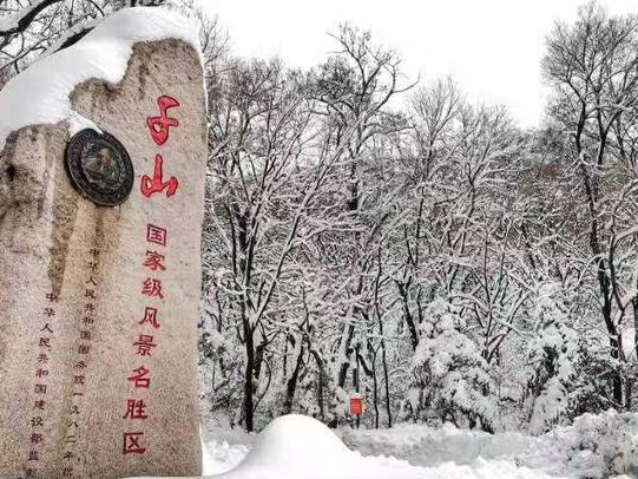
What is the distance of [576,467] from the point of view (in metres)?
7.16

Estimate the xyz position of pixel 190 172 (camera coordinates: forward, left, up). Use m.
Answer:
(5.64, 1.22, 0.64)

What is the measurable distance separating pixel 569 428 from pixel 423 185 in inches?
280

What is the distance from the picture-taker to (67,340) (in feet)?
14.6

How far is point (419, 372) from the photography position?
11.8 m

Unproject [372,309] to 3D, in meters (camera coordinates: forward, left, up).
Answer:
(14.74, -1.34, -1.77)

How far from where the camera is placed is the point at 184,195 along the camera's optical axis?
5536mm

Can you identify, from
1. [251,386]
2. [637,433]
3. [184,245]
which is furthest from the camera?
[251,386]

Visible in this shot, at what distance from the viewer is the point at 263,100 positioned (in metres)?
13.1

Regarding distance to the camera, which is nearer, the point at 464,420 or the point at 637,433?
the point at 637,433

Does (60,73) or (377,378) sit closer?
(60,73)

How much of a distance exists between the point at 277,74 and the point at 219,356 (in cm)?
665

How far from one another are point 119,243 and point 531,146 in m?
15.2

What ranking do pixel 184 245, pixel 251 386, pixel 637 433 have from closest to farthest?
pixel 184 245 < pixel 637 433 < pixel 251 386

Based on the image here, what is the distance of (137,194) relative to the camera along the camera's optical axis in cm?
512

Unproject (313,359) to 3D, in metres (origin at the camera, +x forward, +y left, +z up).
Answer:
(12.59, 0.12, -2.56)

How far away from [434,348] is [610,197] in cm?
508

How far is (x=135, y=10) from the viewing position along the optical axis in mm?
5595

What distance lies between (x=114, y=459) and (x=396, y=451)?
638 centimetres

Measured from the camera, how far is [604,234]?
13235 millimetres

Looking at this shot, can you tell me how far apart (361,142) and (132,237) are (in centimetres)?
984

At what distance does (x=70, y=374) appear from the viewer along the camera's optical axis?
442cm

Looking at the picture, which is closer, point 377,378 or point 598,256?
point 598,256
